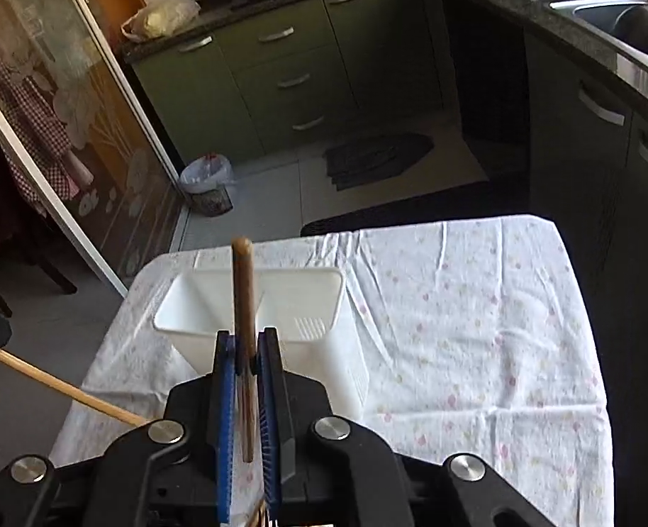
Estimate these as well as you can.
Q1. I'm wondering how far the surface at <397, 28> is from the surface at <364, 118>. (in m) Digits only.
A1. 0.45

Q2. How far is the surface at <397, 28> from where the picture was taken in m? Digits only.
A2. 1.61

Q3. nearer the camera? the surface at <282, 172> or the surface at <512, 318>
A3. surface at <512, 318>

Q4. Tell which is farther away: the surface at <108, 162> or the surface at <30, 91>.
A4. surface at <108, 162>

